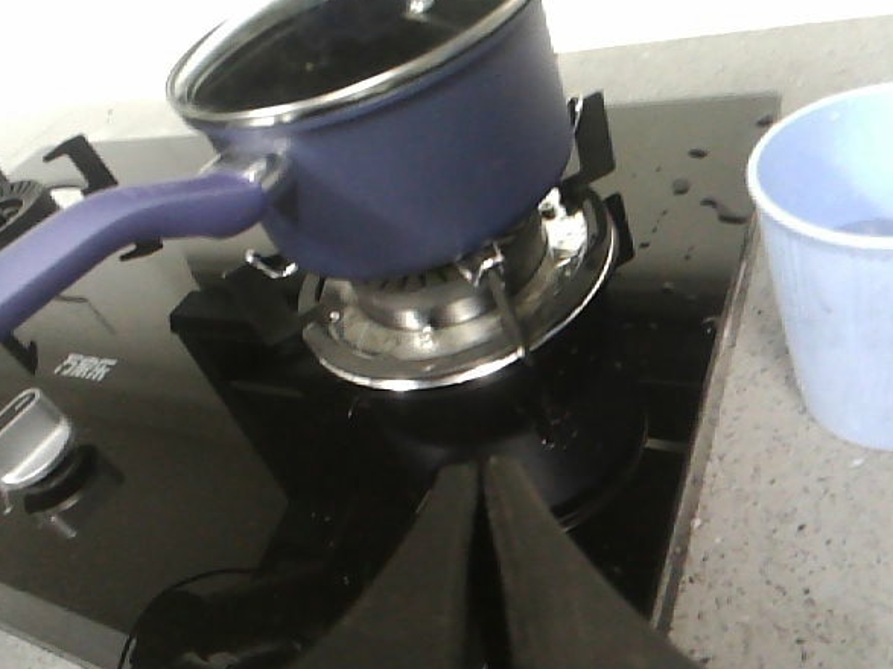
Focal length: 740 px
Operator: Is the cup closer to the image's left edge than to its right edge?
Robot: no
Operator: If I tell the robot to shift its gripper leftward in the camera frame, will that help it reach the cup?
Robot: no
